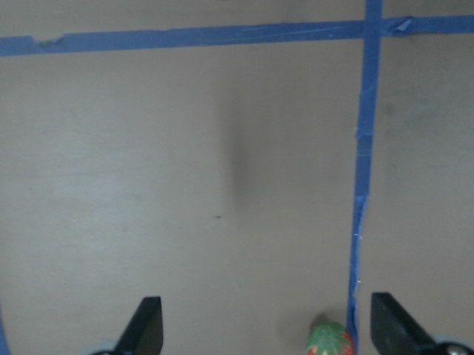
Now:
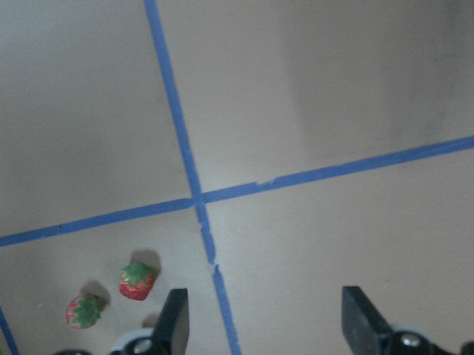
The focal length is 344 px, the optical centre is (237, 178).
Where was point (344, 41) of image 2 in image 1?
out of view
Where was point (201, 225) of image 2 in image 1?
out of view
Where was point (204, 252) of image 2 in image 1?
out of view
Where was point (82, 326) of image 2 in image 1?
out of view
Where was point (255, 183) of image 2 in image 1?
[29, 38]
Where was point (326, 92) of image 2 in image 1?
out of view
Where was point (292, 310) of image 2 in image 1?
[80, 247]
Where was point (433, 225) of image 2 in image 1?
[284, 144]
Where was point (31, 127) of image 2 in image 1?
out of view
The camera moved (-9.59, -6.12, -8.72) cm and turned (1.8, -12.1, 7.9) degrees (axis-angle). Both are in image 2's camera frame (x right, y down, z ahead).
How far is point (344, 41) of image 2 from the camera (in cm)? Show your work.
Match in image 1: out of view, so can't triangulate
Depth ≈ 26.5 cm
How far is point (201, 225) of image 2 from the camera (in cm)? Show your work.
Match in image 1: out of view, so can't triangulate
Depth ≈ 31.0 cm
